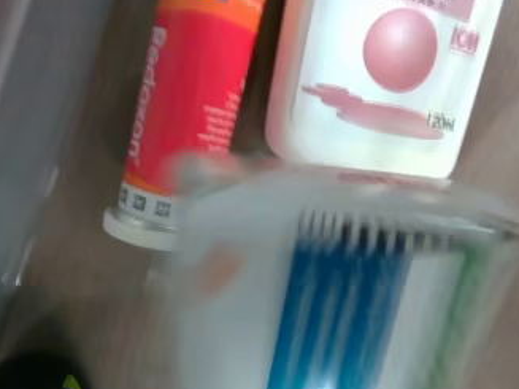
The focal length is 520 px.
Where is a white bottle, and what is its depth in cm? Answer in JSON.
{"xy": [384, 45], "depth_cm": 13.7}
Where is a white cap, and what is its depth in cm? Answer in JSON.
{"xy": [142, 234], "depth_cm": 14.6}
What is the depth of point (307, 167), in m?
0.149
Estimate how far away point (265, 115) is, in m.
0.164
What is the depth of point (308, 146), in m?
0.146
